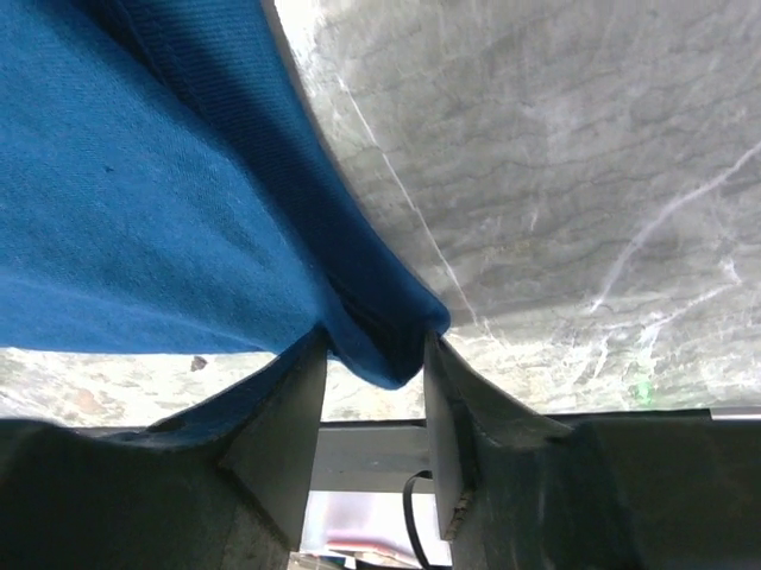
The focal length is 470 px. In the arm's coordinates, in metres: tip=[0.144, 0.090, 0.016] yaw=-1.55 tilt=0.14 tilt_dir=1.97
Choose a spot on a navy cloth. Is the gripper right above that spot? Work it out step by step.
Navy cloth: pixel (181, 216)
Going straight down, the gripper lands at: (373, 340)
Gap right in the image ≈ -0.048 m
Gap up in the image ≈ 0.047 m
Image right, in the arm's axes = (cos(yaw), sin(yaw)) = (cos(-1.55), sin(-1.55)) = (0.021, -1.000)
Image up, in the arm's axes = (-sin(yaw), cos(yaw)) = (1.000, 0.021)
Move = gap right * image right + gap up * image up = -0.048 * (0.021, -1.000) + 0.047 * (1.000, 0.021) = (0.046, 0.049) m
Target = tip + move = (0.144, 0.090) + (0.046, 0.049) = (0.190, 0.139) m
Length of the move = sqrt(0.046^2 + 0.049^2) = 0.067 m
Lined up (within 0.02 m)? 0.067 >= 0.02, so no
